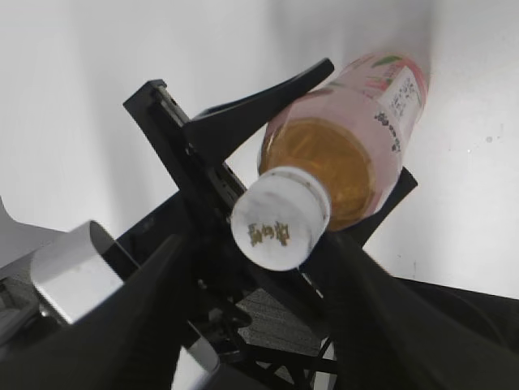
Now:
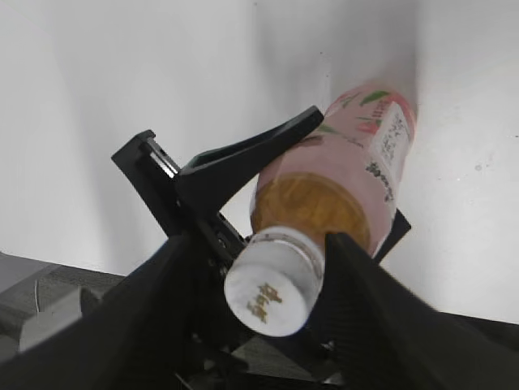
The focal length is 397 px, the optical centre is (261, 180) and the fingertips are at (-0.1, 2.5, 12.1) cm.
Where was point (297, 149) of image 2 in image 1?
[306, 99]
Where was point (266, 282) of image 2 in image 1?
[271, 212]
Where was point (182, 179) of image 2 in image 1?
[192, 125]
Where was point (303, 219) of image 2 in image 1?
[310, 161]
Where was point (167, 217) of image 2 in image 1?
[176, 163]
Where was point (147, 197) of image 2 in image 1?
[157, 142]
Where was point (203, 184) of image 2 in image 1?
[213, 132]
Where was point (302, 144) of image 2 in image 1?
[312, 94]
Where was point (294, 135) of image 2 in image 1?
[304, 84]
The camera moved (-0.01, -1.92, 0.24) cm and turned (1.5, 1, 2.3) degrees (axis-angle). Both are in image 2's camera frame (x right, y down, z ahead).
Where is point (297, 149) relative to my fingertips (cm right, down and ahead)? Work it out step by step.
Match in image 1: (306, 99)
Lens distortion: small
With the camera's turn undone = (306, 99) rotated by (-1.5, -1, -2.3) degrees = (296, 108)
Disparity in y = 108 − 149 = -41 px
Pixels from centre = 108 − 180 = -72 px
Depth = (focal length × move down − pixels from centre × move ahead) ÷ disparity = (397 × (-1.92) − (-72) × 0.24) ÷ (-41) = (-762.24 − (-17.28)) ÷ (-41) = -744.96 ÷ (-41) = 18.2 cm
Right of the camera = (x − centre x) × depth ÷ focal length = (297 − 261) × 18.2 ÷ 397 = 1.7 cm
Down from the camera = (y − centre y) × depth ÷ focal length = (149 − 180) × 18.2 ÷ 397 = -1.4 cm
Offset = (right, down, depth) − fingertips = (1.7, -1.4, 18.2) − (-0.1, 2.5, 12.1) = (1.8, -3.9, 6.1) cm
Would closing now pinch that exact spot? no
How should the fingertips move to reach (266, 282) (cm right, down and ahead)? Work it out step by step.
Match in image 1: (271, 212)
Lens distortion: small
With the camera's turn undone = (271, 212) rotated by (-1.5, -1, -2.3) degrees = (266, 222)
Disparity in y = 222 − 282 = -60 px
Pixels from centre = 222 − 180 = 42 px
Depth = (focal length × move down − pixels from centre × move ahead) ÷ disparity = (397 × (-1.92) − 42 × 0.24) ÷ (-60) = (-762.24 − 10.08) ÷ (-60) = -772.32 ÷ (-60) = 12.9 cm
Right of the camera = (x − centre x) × depth ÷ focal length = (266 − 261) × 12.9 ÷ 397 = 0.2 cm
Down from the camera = (y − centre y) × depth ÷ focal length = (282 − 180) × 12.9 ÷ 397 = 3.3 cm
Offset = (right, down, depth) − fingertips = (0.2, 3.3, 12.9) − (-0.1, 2.5, 12.1) = (0.3, 0.8, 0.8) cm
Would closing now pinch that exact spot? maybe
